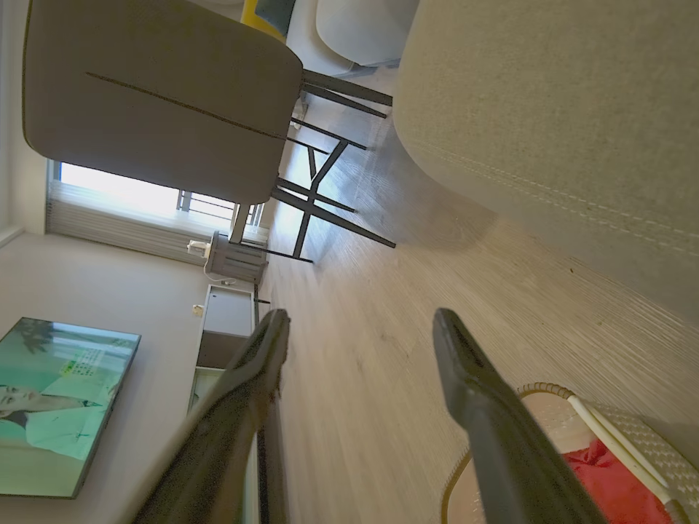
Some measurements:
> how about the television at (17, 407), is it farther than 3 metres from the camera
A) Yes
B) No
B)
> How far apart are the point at (84, 343) and the point at (46, 354) in real space, point to point?
A) 0.13 metres
B) 0.21 metres
C) 0.34 metres
D) 0.08 metres
B)
> the point at (640, 215) further from lens than the point at (269, 212)
A) Yes
B) No
B)
> closest to cam between the point at (10, 111) and the point at (84, 343)?
A) the point at (84, 343)
B) the point at (10, 111)
A)
> Could you estimate how far the point at (46, 354) is from the camera?
A) 1.03 metres
B) 4.74 metres
C) 10.15 metres
D) 2.21 metres
D)
> How long would a straight line from the television at (17, 407) to the point at (269, 212) be?
A) 7.74 metres
B) 2.53 metres
C) 13.52 metres
D) 4.43 metres
B)
> what is distance between the point at (83, 322) and the point at (640, 215)
A) 13.57 metres
B) 6.68 metres
C) 3.29 metres
D) 1.62 metres
C)
> Tell me how far it is between the point at (333, 176) and the point at (10, 111).
A) 3.30 metres
B) 7.02 metres
A)
